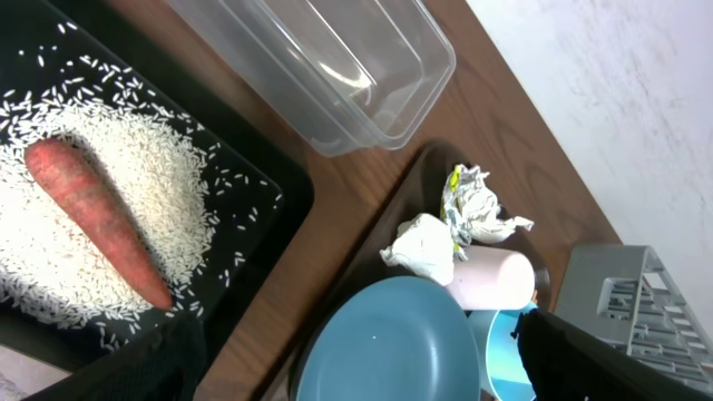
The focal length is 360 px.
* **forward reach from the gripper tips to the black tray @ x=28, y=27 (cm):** 19
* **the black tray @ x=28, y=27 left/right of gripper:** left
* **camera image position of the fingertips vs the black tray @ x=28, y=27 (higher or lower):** lower
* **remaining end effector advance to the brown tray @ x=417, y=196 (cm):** 30
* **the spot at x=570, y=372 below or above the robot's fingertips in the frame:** below
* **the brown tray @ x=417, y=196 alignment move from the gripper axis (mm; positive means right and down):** (+65, +102)
